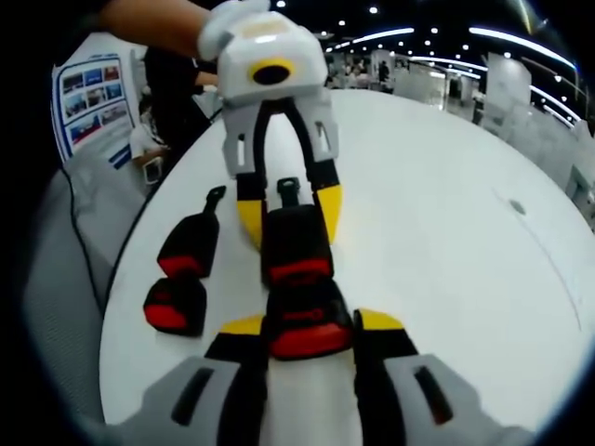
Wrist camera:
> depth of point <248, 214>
The depth is 0.155 m.
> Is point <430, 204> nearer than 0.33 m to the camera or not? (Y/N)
Y
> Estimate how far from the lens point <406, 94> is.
About 1.254 m.
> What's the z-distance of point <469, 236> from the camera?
It's roughly 0.159 m from the lens.
